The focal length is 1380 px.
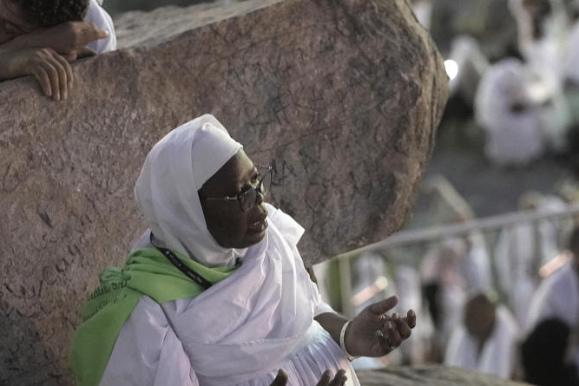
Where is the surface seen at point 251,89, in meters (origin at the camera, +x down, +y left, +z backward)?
(-0.35, 0.13, -4.61)

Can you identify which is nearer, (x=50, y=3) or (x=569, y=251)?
(x=50, y=3)

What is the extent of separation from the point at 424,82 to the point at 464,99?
14.4 meters

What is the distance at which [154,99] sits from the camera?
4.37m

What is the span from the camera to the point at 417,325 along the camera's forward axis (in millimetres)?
10680

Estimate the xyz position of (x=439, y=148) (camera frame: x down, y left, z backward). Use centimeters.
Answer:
(-61, -208, -1922)

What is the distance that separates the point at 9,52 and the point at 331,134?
126cm

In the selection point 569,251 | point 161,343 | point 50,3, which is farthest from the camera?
point 569,251

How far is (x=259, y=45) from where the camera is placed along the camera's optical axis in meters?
4.59

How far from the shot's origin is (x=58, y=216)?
4180 mm

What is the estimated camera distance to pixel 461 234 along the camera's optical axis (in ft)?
36.2

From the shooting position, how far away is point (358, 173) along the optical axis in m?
4.82

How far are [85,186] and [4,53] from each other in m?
0.51

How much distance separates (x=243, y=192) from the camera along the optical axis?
3.26m

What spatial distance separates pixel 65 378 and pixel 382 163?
54.5 inches

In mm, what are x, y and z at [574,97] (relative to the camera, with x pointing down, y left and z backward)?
(-1306, -3895, -19016)

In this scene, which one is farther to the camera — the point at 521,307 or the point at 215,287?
the point at 521,307

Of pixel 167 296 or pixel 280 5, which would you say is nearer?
pixel 167 296

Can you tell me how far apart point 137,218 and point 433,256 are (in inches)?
297

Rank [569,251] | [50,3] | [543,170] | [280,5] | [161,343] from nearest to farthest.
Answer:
[161,343] → [50,3] → [280,5] → [569,251] → [543,170]

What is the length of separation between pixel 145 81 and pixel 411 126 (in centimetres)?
104

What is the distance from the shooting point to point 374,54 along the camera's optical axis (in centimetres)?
481

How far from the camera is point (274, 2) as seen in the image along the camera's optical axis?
4633 mm
